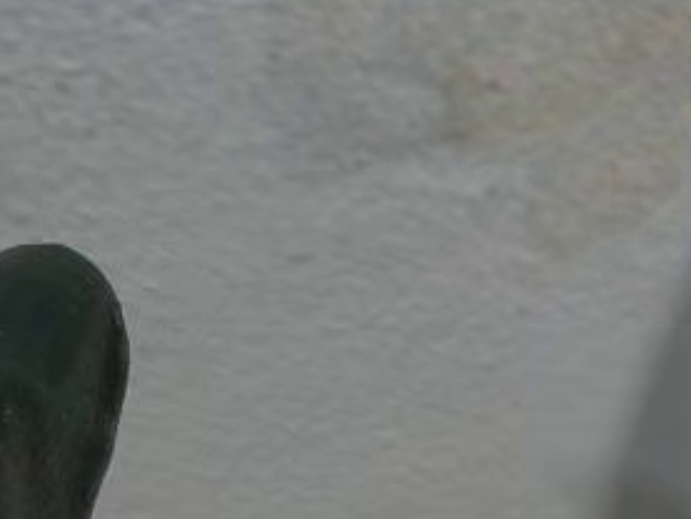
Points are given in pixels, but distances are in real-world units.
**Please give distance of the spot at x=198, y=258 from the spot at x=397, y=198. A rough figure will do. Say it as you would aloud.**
thirty-three millimetres

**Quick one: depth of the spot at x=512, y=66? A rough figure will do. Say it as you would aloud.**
one hundred fifty-eight millimetres

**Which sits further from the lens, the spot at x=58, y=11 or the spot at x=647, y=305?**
the spot at x=647, y=305

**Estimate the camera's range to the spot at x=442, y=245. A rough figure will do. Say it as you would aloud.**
one hundred seventy millimetres

